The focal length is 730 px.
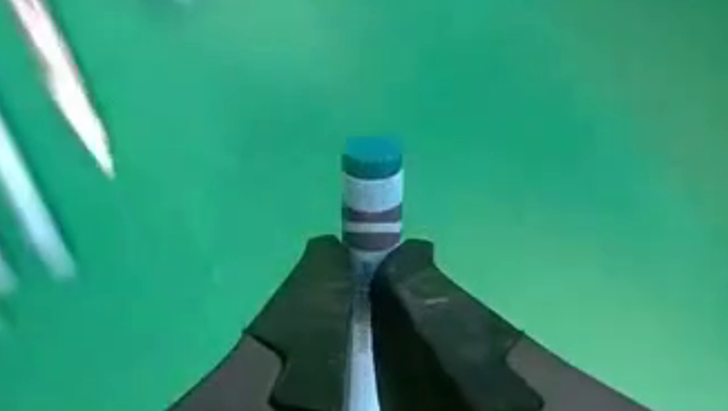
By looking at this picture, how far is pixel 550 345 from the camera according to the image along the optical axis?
215mm

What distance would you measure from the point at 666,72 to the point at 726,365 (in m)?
0.083

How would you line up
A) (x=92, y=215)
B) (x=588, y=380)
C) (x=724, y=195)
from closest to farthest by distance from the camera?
(x=588, y=380) → (x=724, y=195) → (x=92, y=215)

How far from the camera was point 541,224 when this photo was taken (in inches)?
8.26

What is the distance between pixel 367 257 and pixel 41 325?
0.174 meters

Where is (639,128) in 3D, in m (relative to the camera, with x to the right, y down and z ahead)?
(0.074, -0.021, 0.202)

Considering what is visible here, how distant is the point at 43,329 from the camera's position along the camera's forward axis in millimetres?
234

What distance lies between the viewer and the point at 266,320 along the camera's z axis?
7.8 centimetres

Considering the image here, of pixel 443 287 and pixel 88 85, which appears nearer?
pixel 443 287

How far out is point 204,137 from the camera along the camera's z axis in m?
0.216

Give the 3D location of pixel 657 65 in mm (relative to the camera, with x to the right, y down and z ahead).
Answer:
(78, -38, 199)

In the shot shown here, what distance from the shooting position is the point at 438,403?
0.246ft

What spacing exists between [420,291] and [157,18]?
0.156 m

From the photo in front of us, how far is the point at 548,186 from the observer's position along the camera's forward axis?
208 millimetres

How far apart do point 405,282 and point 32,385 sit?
194 mm

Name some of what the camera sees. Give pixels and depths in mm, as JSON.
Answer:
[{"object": "green-blue crayon", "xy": [371, 197], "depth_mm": 98}]

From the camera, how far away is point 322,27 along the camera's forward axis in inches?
8.14

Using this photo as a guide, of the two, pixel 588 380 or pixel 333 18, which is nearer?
pixel 588 380
